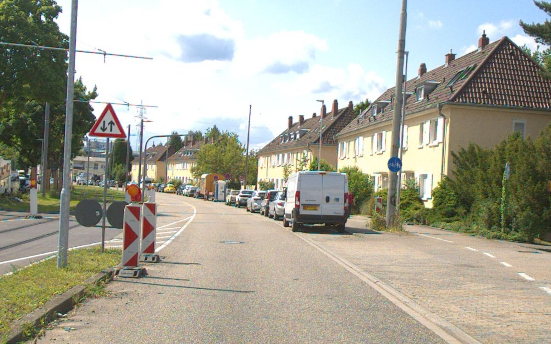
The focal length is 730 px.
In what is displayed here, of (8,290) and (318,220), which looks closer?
(8,290)

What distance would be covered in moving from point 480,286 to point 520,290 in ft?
2.26

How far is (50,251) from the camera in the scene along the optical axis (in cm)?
1710

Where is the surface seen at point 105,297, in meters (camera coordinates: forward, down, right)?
(10.17, 1.67, -2.38)

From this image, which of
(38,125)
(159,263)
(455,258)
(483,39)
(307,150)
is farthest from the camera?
(307,150)

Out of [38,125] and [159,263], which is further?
[38,125]

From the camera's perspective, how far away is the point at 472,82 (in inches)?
1558

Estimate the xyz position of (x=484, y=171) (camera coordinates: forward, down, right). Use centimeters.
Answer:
(3341, 0, 950)

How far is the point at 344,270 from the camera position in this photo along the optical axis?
1464 centimetres

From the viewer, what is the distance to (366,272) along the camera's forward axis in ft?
46.3

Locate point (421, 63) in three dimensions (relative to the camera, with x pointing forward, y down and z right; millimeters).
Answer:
(55658, -7790, 11058)

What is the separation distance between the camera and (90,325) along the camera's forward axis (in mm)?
8138

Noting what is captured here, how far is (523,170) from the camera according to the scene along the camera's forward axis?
28.4m

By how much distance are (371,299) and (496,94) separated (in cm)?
3118

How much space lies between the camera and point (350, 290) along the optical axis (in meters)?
11.4

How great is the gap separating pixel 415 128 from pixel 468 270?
97.4ft

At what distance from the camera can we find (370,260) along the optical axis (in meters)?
16.9

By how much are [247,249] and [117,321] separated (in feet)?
35.3

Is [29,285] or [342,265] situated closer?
[29,285]

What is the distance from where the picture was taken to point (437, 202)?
35.5 m

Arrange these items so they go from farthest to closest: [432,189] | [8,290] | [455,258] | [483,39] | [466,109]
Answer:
[483,39], [466,109], [432,189], [455,258], [8,290]

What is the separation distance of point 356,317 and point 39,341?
3.74 metres

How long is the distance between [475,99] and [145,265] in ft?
92.2
